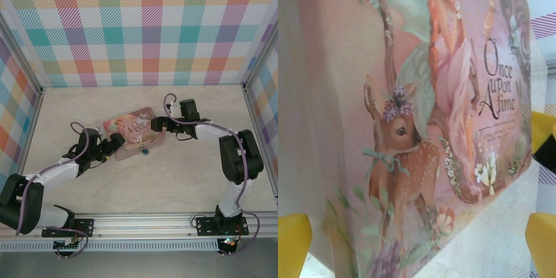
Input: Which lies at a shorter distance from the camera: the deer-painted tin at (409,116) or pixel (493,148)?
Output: The deer-painted tin at (409,116) is nearer the lens.
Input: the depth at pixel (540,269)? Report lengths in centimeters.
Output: It's about 8.5 cm away.
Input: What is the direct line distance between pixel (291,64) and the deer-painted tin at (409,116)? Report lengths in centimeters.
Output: That's roughly 5.1 cm.
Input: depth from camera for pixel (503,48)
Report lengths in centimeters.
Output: About 18.5 cm.
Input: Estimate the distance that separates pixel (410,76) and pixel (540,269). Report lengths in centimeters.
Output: Around 9.3 cm.
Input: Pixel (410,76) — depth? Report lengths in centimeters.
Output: I'd estimate 10.1 cm.
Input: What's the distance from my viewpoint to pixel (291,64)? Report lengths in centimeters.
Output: The depth is 8.8 cm.
